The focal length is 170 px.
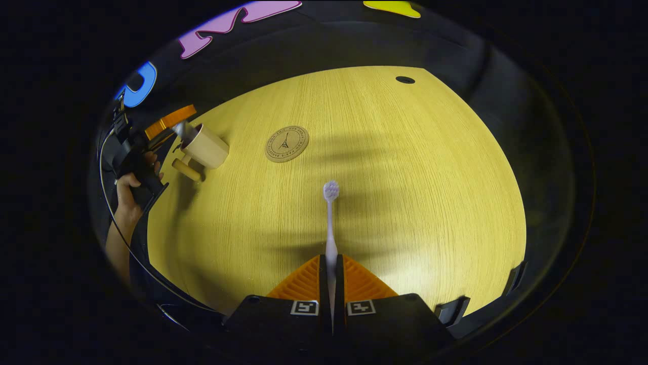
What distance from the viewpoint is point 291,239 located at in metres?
0.219

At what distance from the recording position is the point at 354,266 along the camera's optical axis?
0.118 m

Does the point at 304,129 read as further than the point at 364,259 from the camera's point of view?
Yes

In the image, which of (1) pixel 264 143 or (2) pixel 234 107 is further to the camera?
(2) pixel 234 107

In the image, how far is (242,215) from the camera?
0.253m

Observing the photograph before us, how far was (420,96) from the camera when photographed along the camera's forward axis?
0.283 m

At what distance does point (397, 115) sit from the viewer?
0.269 meters

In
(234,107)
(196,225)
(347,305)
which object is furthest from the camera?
(234,107)

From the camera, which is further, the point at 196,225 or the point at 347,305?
the point at 196,225

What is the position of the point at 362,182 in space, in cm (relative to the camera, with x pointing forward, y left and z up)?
(23.0, -5.4, 0.8)

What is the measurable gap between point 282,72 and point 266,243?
0.558 meters

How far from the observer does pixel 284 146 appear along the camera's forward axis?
0.946 ft

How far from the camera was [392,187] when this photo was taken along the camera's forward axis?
0.217 m

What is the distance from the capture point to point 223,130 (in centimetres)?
38.9

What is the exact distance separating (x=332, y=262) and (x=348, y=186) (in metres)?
0.131

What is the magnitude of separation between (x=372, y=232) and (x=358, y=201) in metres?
0.052

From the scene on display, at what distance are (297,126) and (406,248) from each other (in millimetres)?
308

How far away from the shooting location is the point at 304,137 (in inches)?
11.30

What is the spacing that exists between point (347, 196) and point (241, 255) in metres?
0.205

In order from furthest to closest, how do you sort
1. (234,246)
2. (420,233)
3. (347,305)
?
(234,246) → (420,233) → (347,305)

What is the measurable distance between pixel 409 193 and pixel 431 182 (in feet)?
0.141

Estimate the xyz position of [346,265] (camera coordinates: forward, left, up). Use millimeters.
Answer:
(121, -18, -75)

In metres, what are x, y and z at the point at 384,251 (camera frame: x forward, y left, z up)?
(0.183, -0.076, -0.094)
